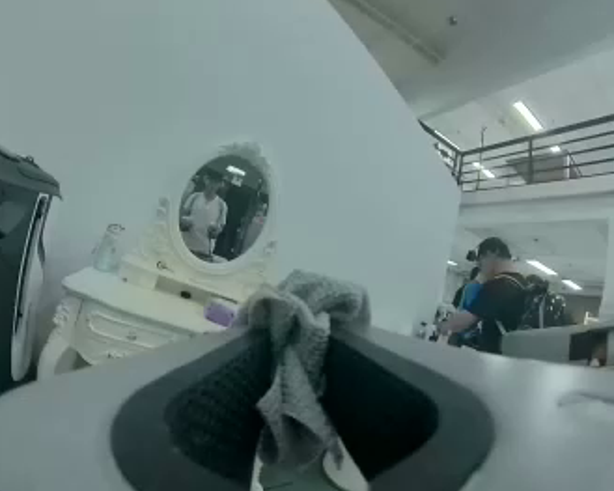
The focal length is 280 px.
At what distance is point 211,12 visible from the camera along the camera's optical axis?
3.926ft

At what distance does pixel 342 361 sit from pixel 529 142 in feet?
15.302

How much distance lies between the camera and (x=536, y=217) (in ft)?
9.626

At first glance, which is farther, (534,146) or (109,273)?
(534,146)

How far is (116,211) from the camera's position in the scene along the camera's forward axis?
3.732 feet

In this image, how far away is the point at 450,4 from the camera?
3253 mm

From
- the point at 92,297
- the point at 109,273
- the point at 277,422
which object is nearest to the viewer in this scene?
the point at 277,422

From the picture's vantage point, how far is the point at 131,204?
1166 millimetres

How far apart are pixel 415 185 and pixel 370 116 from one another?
0.591m

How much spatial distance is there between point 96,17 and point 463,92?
5.425 meters

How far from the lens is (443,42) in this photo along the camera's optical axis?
13.407 ft

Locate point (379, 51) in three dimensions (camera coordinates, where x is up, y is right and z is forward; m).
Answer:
(3.513, 1.416, 4.360)

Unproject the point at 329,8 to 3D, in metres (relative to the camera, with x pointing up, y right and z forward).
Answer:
(1.622, 0.185, 1.527)

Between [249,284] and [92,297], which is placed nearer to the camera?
[92,297]

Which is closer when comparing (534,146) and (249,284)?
(249,284)

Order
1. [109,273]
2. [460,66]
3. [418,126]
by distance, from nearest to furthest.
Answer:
[109,273] < [418,126] < [460,66]

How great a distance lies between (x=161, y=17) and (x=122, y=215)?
1.093 m

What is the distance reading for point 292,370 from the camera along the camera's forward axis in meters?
0.108

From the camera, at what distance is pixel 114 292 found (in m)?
0.925

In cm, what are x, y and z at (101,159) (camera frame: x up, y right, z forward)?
(36.9, -95.7, 107.6)

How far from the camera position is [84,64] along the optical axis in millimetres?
965

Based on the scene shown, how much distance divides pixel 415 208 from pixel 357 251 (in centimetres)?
58.1

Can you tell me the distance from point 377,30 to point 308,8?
12.627 ft
